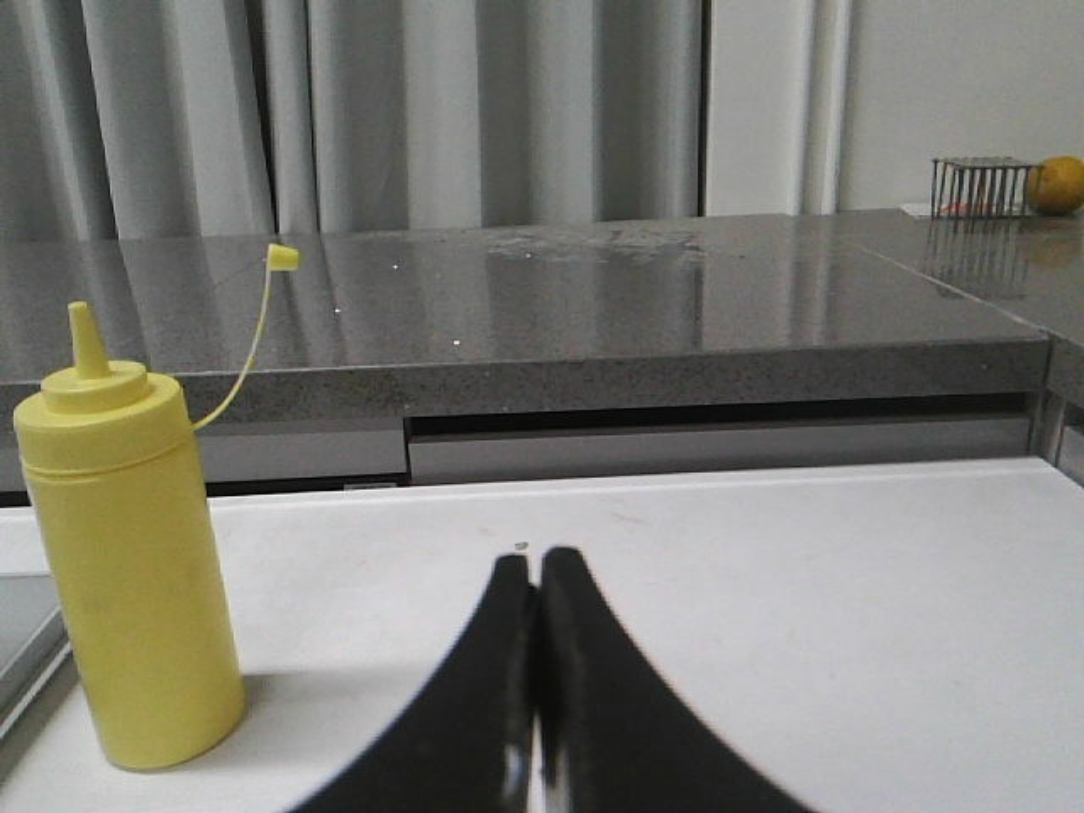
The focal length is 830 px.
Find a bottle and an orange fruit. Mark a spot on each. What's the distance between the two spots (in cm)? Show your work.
Bottle: pixel (107, 439), depth ≈ 31.5 cm
Orange fruit: pixel (1056, 187), depth ≈ 102.8 cm
Difference in the image plane ≈ 83.8 cm
Depth difference = 102.8 - 31.5 = 71.3 cm
Total distance = sqrt(difference in the image plane^2 + depth difference^2) = sqrt(83.8^2 + 71.3^2) = 110.0 cm
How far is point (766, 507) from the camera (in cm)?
56.5
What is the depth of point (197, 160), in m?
1.14
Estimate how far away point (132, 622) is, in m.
0.34
